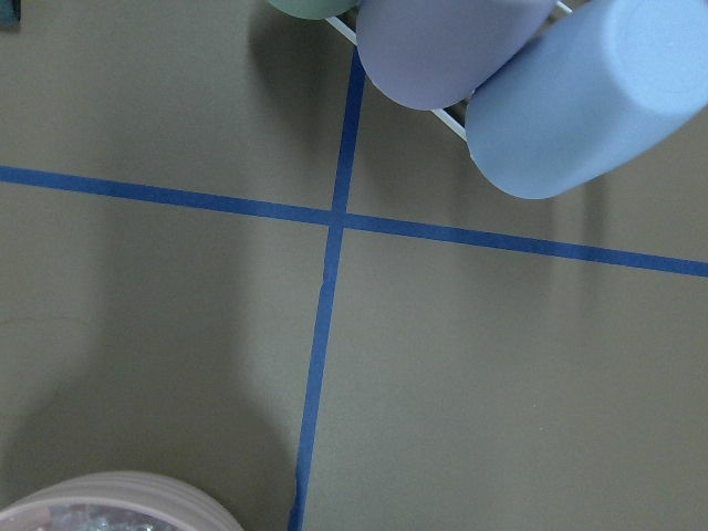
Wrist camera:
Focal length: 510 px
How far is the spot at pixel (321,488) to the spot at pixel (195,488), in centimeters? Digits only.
8.8
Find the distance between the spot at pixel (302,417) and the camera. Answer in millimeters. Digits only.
355
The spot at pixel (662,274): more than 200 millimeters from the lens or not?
yes
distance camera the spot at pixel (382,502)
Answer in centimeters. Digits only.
36.4
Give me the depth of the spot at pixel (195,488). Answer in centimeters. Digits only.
32.2
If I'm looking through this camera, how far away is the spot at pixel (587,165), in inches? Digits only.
8.8
